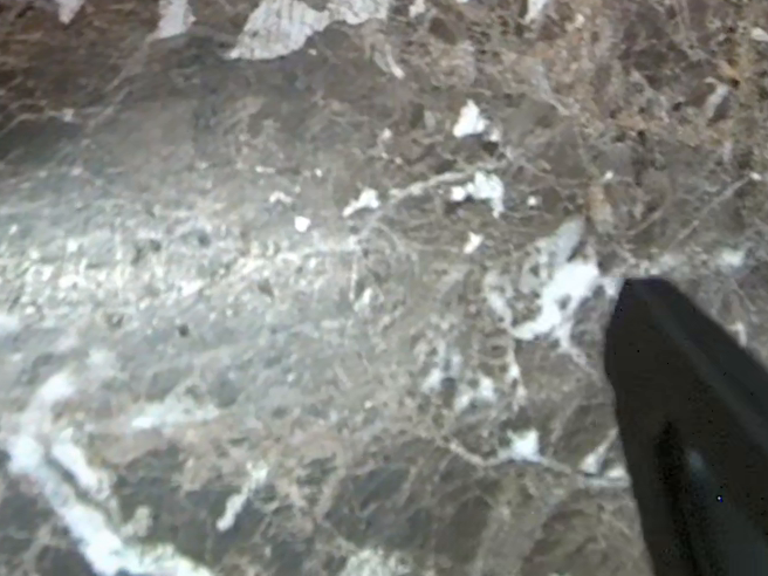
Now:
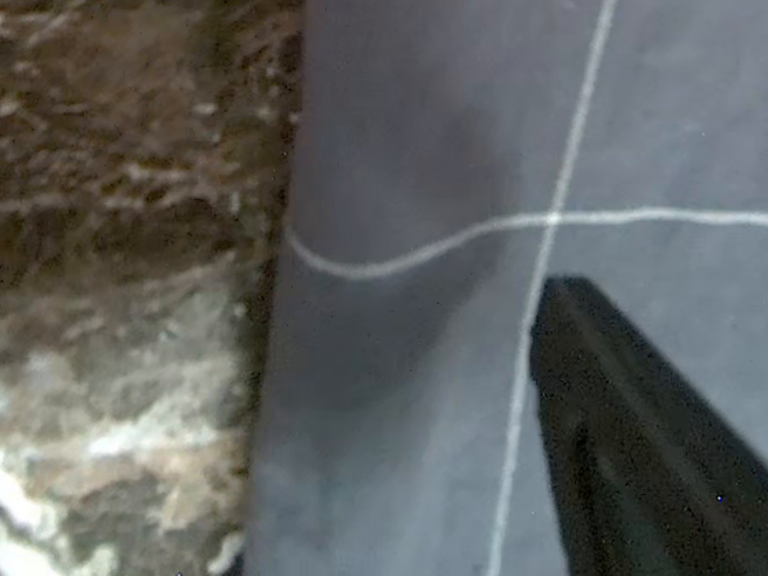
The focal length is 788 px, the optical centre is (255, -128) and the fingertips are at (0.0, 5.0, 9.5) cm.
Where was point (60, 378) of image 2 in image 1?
[110, 369]
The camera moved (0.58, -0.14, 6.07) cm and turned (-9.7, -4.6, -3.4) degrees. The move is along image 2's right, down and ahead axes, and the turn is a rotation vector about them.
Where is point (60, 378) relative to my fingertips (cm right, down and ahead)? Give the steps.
Same point in image 1: (110, 369)
Lens distortion: small
Without the rotation = (110, 369) rotated by (9.7, 4.6, 3.4) degrees = (161, 188)
Parallax in y = 188 − 378 = -190 px
Pixels from centre = 188 − (-128) = 316 px
Depth = (focal length × move down − pixels from centre × move ahead) ÷ parallax = (788 × (-0.14) − 316 × 6.07) ÷ (-190) = (-110.32 − 1918.12) ÷ (-190) = -2028.44 ÷ (-190) = 10.7 cm
Right of the camera ≈ -2.6 cm
Down from the camera ≈ 6.5 cm
From the fingertips = (right, down, depth) − fingertips = (-2.6, 6.5, 10.7) − (0.0, 5.0, 9.5) = (-2.6, 1.5, 1.2) cm
If I closed now, would that point be between the fingertips? maybe
